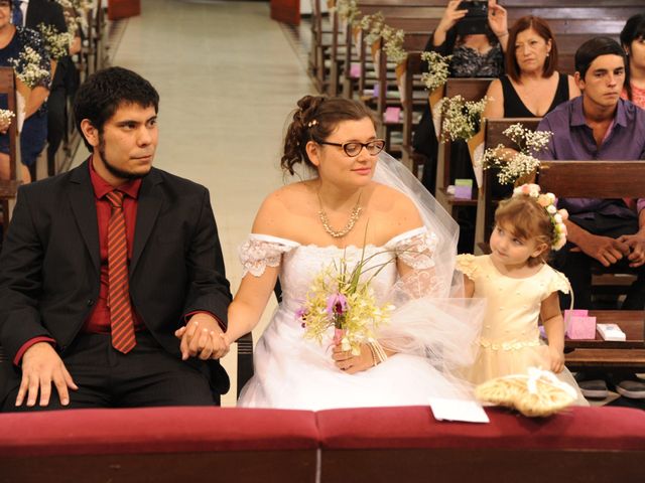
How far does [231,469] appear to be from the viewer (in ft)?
7.80

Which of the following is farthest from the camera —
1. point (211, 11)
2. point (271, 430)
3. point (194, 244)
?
point (211, 11)

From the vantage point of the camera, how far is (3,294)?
3.32 meters

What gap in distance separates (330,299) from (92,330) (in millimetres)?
793

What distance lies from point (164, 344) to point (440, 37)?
4.07 meters

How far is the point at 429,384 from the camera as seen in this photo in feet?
10.5

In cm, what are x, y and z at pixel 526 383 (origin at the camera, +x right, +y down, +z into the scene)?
(47, 33, 250)

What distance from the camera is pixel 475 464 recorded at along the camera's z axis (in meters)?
2.41

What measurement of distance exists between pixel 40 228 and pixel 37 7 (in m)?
4.37

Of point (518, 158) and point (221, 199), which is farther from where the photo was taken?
point (221, 199)

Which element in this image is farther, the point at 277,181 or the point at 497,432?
the point at 277,181

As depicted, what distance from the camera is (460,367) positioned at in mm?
3441

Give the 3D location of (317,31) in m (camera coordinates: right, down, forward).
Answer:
(-0.05, -2.28, 11.87)

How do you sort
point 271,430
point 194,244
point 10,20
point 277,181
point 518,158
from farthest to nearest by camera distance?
point 277,181 > point 10,20 > point 518,158 > point 194,244 > point 271,430

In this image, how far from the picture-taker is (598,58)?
16.1 feet

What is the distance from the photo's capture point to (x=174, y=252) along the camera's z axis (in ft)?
11.3

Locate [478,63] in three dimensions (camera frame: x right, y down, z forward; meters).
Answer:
(0.95, -1.09, 6.70)

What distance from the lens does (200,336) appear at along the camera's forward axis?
322cm

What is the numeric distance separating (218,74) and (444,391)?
31.9 feet

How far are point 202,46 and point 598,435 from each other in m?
12.4

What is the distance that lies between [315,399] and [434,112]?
3554 millimetres

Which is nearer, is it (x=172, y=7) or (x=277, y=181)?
(x=277, y=181)

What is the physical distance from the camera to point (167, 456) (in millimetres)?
2354
